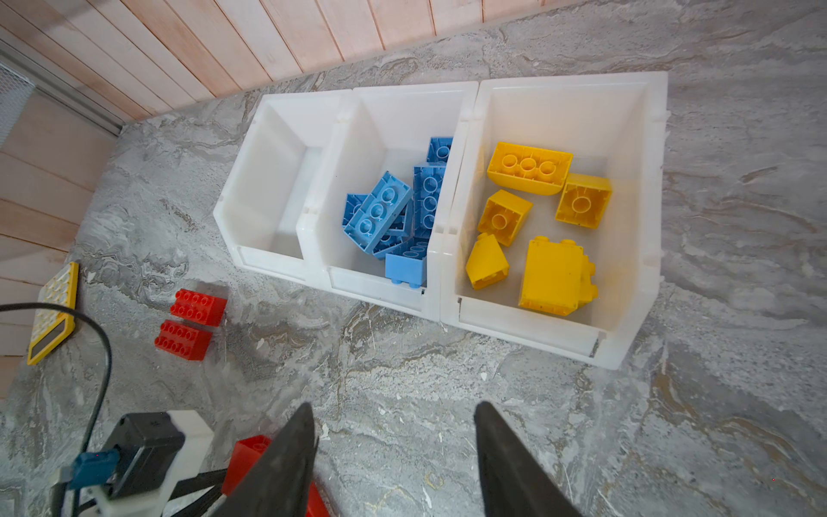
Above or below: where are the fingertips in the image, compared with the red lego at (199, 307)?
below
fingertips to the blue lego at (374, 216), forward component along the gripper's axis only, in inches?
7.0
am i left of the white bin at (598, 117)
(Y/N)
Y
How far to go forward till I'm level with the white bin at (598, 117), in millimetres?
176
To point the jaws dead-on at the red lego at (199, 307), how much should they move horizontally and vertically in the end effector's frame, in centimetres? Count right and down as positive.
[-22.8, 12.2]
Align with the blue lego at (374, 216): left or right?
left
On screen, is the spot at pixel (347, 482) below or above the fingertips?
below
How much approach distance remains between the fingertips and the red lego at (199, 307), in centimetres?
22.2
